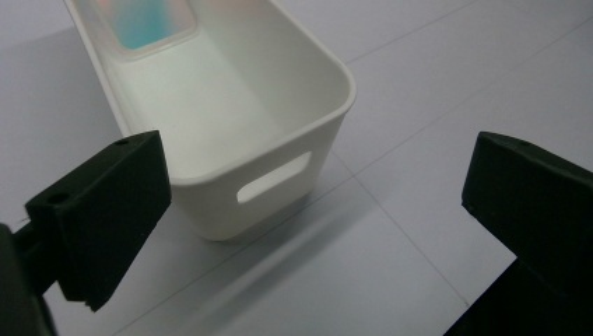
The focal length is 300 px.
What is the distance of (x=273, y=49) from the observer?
18.6 cm

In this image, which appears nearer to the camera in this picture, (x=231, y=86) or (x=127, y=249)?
(x=127, y=249)

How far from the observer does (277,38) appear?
17.6 cm

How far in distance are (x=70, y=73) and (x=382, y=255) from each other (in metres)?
0.28

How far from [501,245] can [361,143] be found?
118 mm

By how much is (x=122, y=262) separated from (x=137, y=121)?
18.4 centimetres

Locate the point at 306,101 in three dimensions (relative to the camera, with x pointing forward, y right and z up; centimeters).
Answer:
(17.9, 0.6, 3.9)

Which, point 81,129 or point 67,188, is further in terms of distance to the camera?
point 81,129

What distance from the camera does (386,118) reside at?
0.825ft

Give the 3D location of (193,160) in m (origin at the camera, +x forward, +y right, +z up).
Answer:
(0.217, -0.074, 0.006)

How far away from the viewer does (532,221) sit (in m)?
0.07

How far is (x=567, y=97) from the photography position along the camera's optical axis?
0.921 ft

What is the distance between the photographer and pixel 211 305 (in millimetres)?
173

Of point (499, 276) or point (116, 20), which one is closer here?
point (499, 276)

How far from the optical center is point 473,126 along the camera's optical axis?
10.01 inches

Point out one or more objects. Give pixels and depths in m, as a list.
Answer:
- bin (231, 119): 0.237 m

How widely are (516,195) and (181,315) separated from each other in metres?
0.17

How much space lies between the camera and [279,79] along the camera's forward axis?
198 millimetres
